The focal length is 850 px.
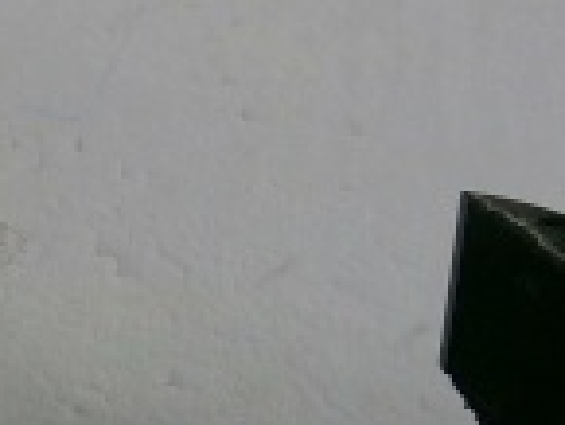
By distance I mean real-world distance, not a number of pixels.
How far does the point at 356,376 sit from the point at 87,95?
0.289 feet

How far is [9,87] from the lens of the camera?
0.626 feet

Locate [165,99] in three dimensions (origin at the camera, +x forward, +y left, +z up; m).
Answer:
(0.196, 0.028, 0.026)

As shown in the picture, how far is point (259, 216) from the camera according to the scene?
0.179 metres

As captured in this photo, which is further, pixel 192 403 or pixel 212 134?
pixel 212 134

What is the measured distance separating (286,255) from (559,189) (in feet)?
0.207

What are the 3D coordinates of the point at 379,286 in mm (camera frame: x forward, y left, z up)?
(172, -18, -14)

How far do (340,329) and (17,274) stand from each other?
0.206 feet

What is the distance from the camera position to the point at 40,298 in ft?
0.514

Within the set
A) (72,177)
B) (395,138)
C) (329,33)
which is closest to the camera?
(72,177)

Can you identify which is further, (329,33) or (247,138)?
(329,33)

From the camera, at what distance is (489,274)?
9.9cm

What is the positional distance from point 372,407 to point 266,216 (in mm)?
45

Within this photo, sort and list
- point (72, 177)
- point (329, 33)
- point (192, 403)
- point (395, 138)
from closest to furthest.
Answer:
point (192, 403) < point (72, 177) < point (395, 138) < point (329, 33)

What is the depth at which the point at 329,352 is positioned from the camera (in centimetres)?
16.1

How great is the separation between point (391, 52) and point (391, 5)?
0.062ft

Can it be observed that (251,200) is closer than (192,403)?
No

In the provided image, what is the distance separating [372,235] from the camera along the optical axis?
180mm

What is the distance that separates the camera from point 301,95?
0.667 feet

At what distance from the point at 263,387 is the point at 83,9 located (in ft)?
0.368

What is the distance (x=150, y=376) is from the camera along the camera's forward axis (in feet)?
0.495

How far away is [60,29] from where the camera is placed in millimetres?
206

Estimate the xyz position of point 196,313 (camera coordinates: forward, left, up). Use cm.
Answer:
(16.1, 1.7, -1.9)
